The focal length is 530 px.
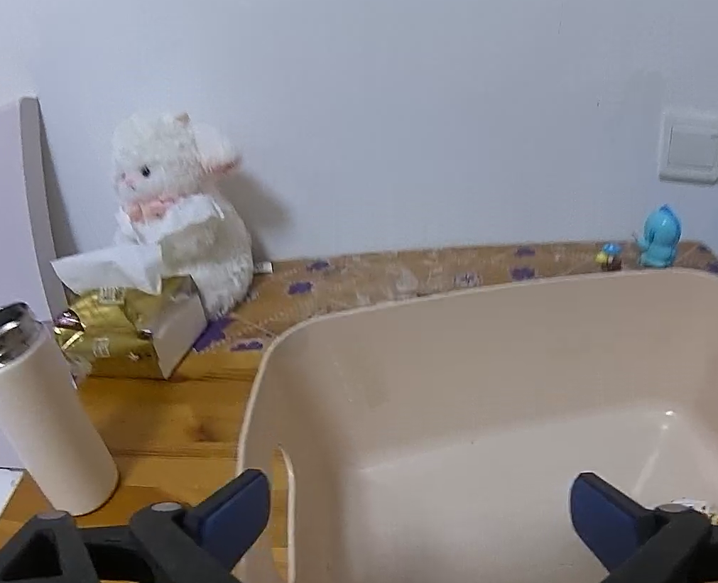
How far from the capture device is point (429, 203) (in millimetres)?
630

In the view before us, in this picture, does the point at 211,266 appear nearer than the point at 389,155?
Yes

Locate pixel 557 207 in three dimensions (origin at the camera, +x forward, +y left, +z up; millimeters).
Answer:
(616, -241, 108)

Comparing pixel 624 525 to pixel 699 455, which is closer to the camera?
pixel 624 525

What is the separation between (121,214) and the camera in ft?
1.81

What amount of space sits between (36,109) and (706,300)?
0.77 meters

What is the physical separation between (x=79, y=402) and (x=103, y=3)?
48.8cm

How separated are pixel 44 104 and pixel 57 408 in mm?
490

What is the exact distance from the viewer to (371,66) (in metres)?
0.56

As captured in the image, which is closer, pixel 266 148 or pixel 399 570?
pixel 399 570

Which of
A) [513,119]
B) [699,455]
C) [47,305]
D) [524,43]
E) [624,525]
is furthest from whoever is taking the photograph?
[47,305]

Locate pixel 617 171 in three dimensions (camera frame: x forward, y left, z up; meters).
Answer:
(0.584, -0.311, 0.155)

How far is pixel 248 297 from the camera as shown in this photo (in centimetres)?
60.4

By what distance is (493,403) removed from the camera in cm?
33.9

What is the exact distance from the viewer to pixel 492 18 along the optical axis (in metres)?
0.52

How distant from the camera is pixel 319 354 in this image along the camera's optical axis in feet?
1.01

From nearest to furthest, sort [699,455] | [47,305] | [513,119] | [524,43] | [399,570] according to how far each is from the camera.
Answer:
[399,570], [699,455], [524,43], [513,119], [47,305]

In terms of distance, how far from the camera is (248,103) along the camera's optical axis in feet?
1.93

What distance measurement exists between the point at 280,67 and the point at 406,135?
16.7 centimetres

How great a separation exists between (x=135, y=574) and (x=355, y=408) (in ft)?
0.81

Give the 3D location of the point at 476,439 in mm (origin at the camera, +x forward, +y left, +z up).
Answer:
(349, -80, -102)

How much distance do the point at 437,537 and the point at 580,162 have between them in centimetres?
47.8

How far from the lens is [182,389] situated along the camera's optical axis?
1.528 ft
